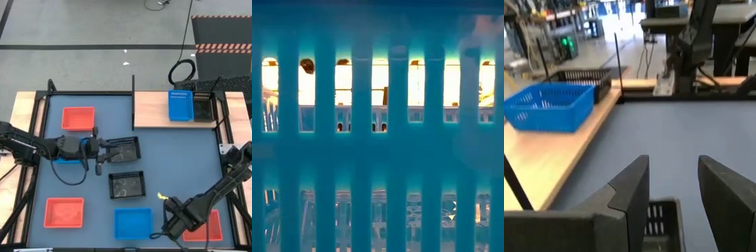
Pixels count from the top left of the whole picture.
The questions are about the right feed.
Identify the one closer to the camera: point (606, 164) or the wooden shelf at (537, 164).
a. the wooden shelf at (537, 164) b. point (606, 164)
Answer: a
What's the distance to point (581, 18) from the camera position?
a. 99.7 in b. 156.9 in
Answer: b
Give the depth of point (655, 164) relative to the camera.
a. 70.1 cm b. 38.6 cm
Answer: b
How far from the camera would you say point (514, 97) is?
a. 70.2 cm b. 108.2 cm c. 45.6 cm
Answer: c
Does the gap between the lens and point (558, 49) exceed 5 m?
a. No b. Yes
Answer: a
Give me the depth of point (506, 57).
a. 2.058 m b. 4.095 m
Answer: b
